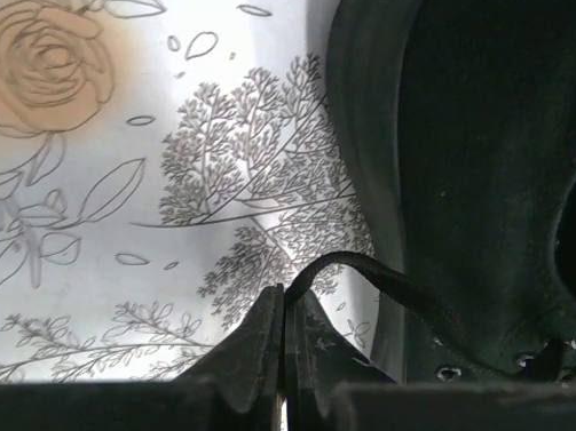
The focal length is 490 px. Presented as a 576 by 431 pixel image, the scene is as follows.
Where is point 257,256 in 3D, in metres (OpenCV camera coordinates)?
(-0.009, 0.013, 0.151)

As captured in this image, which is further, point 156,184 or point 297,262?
point 297,262

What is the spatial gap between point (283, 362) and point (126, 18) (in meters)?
0.077

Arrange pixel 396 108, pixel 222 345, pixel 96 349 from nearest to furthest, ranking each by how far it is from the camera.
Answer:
pixel 222 345 < pixel 396 108 < pixel 96 349

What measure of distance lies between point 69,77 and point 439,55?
0.080 meters

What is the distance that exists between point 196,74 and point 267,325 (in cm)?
6.0

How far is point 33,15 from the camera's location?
9.7cm

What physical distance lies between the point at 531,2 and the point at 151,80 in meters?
0.083

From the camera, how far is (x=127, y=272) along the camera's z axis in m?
0.131

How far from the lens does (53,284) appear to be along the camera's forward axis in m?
0.123

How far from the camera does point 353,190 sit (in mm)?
157

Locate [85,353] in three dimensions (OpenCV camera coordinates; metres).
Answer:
(-0.056, 0.039, 0.136)

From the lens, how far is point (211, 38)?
0.376ft

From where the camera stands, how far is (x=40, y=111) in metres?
0.105

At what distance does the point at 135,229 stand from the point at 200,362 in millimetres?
53

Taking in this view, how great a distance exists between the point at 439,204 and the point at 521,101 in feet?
0.099

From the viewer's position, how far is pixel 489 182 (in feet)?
0.383

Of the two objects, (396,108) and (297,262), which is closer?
(396,108)

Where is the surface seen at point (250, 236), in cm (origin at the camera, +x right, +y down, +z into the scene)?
(-1.1, 0.6, 14.6)

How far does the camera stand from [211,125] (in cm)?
12.4

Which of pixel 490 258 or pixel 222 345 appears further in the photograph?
pixel 490 258

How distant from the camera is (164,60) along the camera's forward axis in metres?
0.112

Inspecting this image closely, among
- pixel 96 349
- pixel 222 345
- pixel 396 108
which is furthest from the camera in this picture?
pixel 96 349
